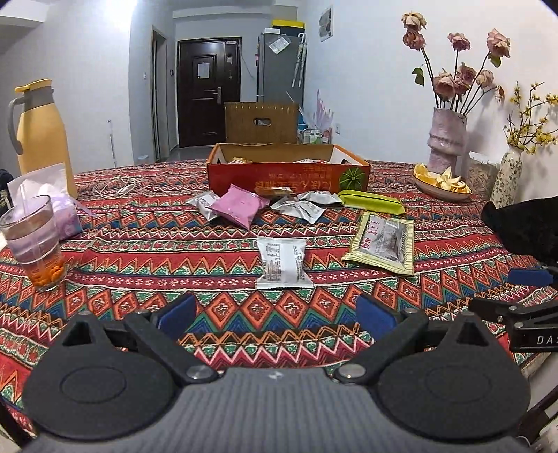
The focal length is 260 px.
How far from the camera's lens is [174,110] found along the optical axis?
4.113m

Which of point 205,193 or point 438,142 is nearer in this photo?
point 205,193

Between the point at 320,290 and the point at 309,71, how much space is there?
295.2cm

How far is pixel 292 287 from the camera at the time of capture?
0.282 metres

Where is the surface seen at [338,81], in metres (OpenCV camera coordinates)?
(0.501, -1.238, 1.839)

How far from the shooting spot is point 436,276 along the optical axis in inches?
11.80

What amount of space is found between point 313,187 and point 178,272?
318mm

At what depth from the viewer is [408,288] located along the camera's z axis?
0.923ft

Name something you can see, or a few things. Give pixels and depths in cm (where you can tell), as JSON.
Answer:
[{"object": "counter", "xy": [105, 250], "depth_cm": 32.4}, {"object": "glass cup", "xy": [33, 243]}, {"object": "white snack packet", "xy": [283, 262], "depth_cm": 29.6}, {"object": "green bar packet", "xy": [371, 201], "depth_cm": 46.8}, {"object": "yellow thermos jug", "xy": [44, 135]}, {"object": "open orange cardboard box", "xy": [289, 177], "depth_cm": 49.3}]

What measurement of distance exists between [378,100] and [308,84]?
5.368 feet

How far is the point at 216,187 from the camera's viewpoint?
1.588 ft

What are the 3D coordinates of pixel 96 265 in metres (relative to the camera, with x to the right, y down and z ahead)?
(-0.248, 0.045, 0.294)

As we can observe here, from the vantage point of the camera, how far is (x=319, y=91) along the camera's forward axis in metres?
2.328

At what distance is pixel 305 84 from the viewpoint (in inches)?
109.16

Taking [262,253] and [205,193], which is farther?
[205,193]

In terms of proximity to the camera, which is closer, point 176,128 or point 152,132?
point 152,132

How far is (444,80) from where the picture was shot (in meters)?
0.507

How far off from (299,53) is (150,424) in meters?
3.384
